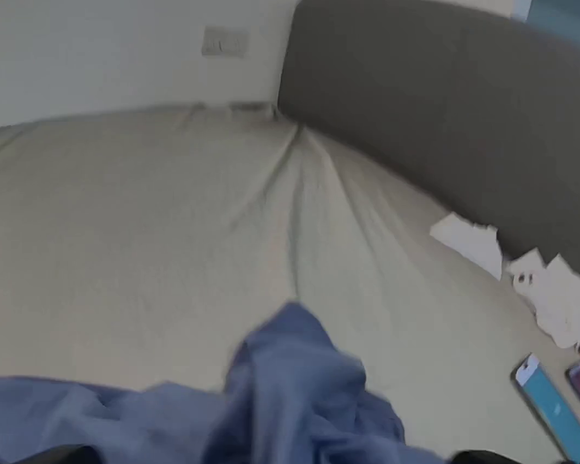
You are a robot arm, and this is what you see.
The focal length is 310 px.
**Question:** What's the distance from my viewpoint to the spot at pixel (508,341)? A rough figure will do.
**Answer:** 36 centimeters.

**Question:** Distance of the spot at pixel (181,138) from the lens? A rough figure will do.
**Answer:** It's about 71 centimeters away.

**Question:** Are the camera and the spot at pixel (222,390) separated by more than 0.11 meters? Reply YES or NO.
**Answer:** YES.

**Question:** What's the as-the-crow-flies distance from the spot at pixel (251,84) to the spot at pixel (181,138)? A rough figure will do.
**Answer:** I get 62 centimeters.

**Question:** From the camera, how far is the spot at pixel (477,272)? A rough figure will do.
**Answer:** Maybe 50 centimeters.

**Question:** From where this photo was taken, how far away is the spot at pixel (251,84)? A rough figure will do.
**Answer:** The camera is 119 centimeters from the spot at pixel (251,84).

